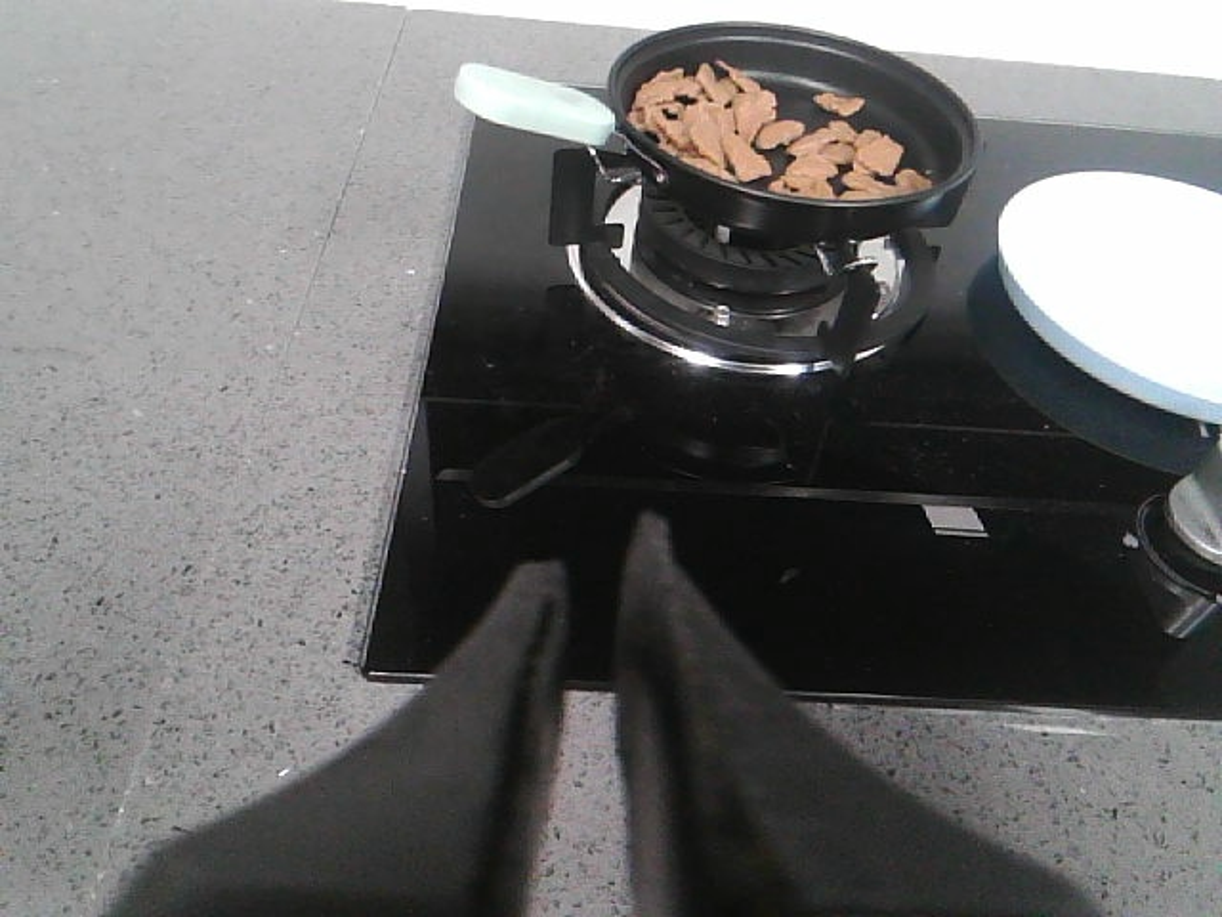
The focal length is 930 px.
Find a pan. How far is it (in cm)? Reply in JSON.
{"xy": [913, 106], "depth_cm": 44.6}
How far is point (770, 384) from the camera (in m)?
0.412
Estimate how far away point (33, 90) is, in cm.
53.8
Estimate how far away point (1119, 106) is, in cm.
64.6
